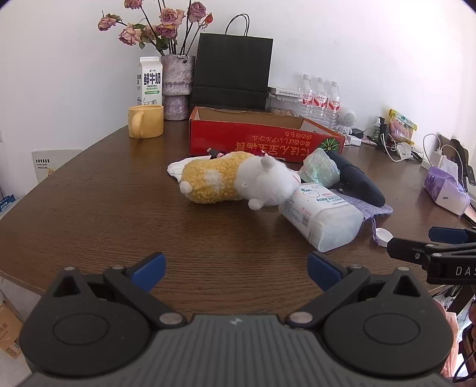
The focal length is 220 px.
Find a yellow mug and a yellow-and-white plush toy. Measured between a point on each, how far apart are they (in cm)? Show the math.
Yellow mug: at (146, 118), depth ≈ 49.0 cm
Yellow-and-white plush toy: at (263, 180), depth ≈ 21.5 cm
Difference across the image ≈ 30.6 cm
Depth difference = 49.0 − 21.5 = 27.5 cm
Total distance = √(difference across the image² + depth difference²) = √(30.6² + 27.5²) = 41.1 cm
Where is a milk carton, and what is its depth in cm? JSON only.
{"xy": [149, 73], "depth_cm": 59.5}
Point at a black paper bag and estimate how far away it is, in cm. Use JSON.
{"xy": [232, 66], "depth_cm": 65.3}
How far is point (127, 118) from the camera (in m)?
0.817
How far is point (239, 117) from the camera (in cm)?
60.1
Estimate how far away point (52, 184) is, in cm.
28.1
